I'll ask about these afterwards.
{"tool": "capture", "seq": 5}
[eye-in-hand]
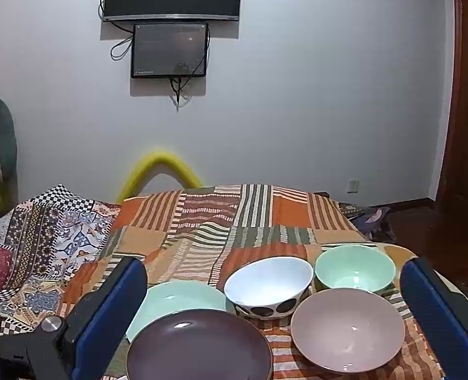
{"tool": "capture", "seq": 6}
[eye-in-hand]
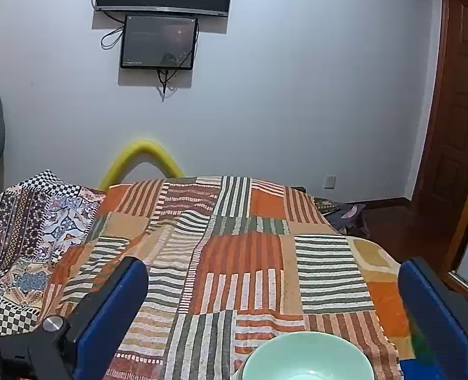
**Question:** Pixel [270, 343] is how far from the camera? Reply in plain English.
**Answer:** Depth: 33 cm.

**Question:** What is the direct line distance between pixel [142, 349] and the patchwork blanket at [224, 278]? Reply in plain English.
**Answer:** About 22 cm apart.

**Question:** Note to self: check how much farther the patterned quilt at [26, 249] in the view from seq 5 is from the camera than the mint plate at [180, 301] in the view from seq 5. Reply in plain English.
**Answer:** That's about 30 cm.

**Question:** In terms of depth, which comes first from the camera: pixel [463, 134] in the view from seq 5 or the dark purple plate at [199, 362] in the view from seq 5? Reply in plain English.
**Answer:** I'd say the dark purple plate at [199, 362] in the view from seq 5.

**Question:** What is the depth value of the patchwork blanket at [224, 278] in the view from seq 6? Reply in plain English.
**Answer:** Around 57 cm.

